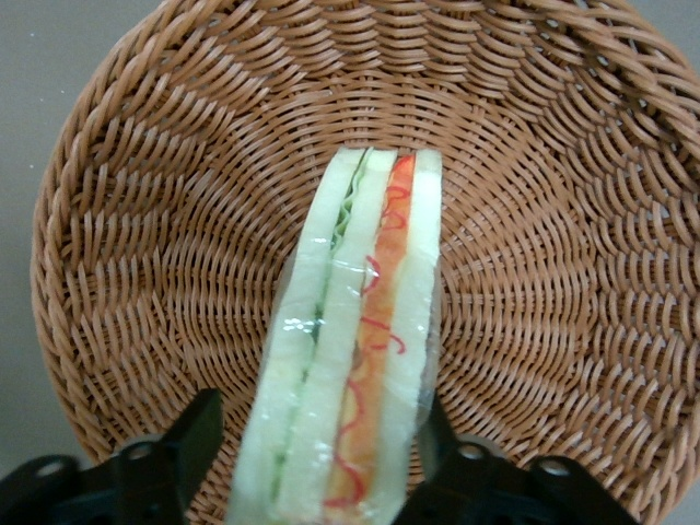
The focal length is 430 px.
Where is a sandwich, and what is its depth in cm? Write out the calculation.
Location: (350, 350)
Edges: (272, 323), (436, 363)
Apparent size = sqrt((436 - 272)^2 + (363 - 323)^2) = 169 px
Actual size ≈ 5.3 cm
Depth = focal length * actual size / apparent size = 430 * 5.3 / 169 = 13.5 cm
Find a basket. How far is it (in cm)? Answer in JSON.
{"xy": [142, 219], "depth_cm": 20.5}
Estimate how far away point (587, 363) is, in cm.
20.9
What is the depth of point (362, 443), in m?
0.118
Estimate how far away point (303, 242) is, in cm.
14.6
